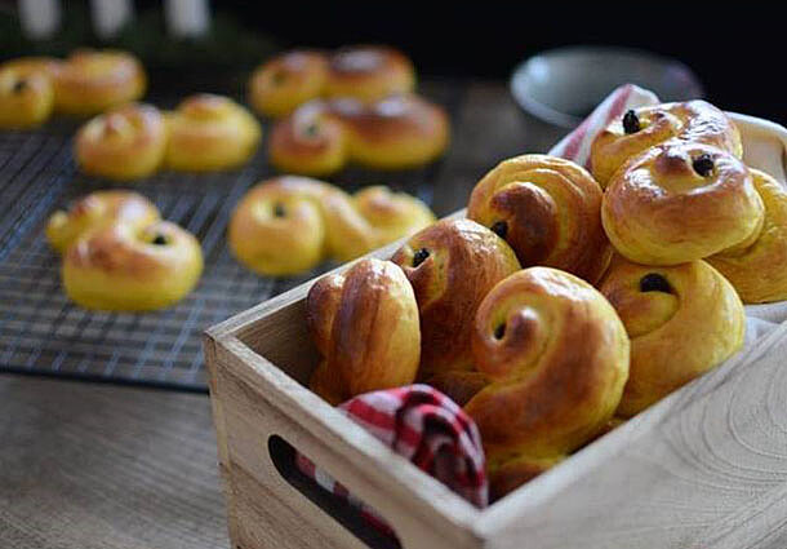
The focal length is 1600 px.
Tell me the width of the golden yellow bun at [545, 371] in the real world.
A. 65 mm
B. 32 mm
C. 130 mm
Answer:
A. 65 mm
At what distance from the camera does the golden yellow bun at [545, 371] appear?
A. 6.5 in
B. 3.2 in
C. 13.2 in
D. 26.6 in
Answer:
D. 26.6 in
